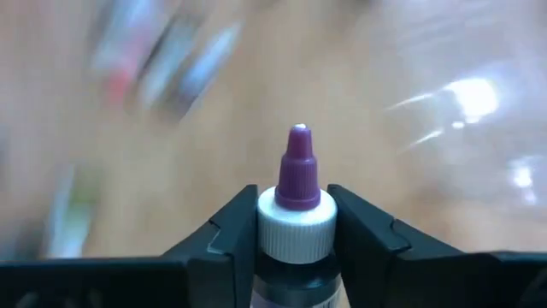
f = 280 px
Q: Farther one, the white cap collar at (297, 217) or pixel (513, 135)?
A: Pixel (513, 135).
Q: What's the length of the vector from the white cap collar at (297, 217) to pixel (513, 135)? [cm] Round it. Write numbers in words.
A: Twenty-seven centimetres.
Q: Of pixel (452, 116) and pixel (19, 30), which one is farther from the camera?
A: Pixel (452, 116).
